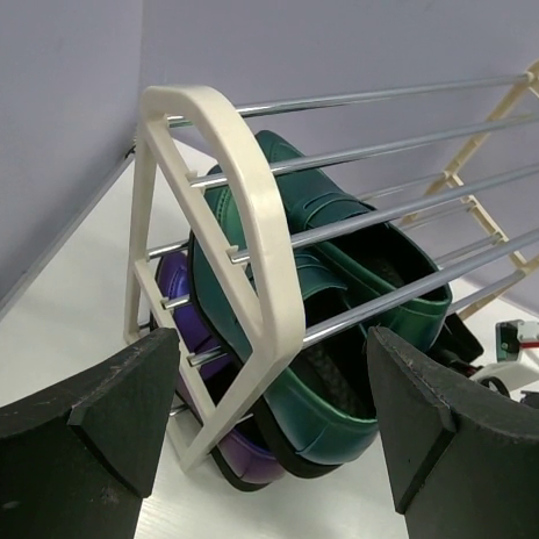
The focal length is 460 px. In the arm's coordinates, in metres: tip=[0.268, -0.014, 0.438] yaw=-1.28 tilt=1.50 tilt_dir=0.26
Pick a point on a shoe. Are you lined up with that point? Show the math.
Shoe: pixel (375, 258)
Spot straight below the gripper: (155, 515)
Offset right in the picture ~ 0.139 m
Offset up in the picture ~ 0.176 m
Picture right, in the arm's axes = (cos(yaw), sin(yaw)) = (cos(-1.28), sin(-1.28)) = (0.287, -0.958)
Picture up, in the arm's axes = (-sin(yaw), cos(yaw)) = (0.958, 0.287)
Move = offset right * picture right + offset up * picture up = 0.139 * (0.287, -0.958) + 0.176 * (0.958, 0.287) = (0.209, -0.083) m
Target = tip + move = (0.268, -0.014) + (0.209, -0.083) = (0.477, -0.097) m
Distance to move = sqrt(0.209**2 + (-0.083)**2) = 0.225 m
Lined up (within 0.02 m)? 0.225 >= 0.02, so no
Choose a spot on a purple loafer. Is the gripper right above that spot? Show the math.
Purple loafer: pixel (244, 459)
Spot straight below the gripper: (155, 515)
Offset right in the picture ~ 0.072 m
Offset up in the picture ~ 0.041 m
Picture right, in the arm's axes = (cos(yaw), sin(yaw)) = (cos(-1.28), sin(-1.28)) = (0.287, -0.958)
Picture up, in the arm's axes = (-sin(yaw), cos(yaw)) = (0.958, 0.287)
Move = offset right * picture right + offset up * picture up = 0.072 * (0.287, -0.958) + 0.041 * (0.958, 0.287) = (0.060, -0.057) m
Target = tip + move = (0.268, -0.014) + (0.060, -0.057) = (0.328, -0.071) m
Distance to move = sqrt(0.060**2 + (-0.057)**2) = 0.083 m
Lined up (within 0.02 m)? 0.083 >= 0.02, so no
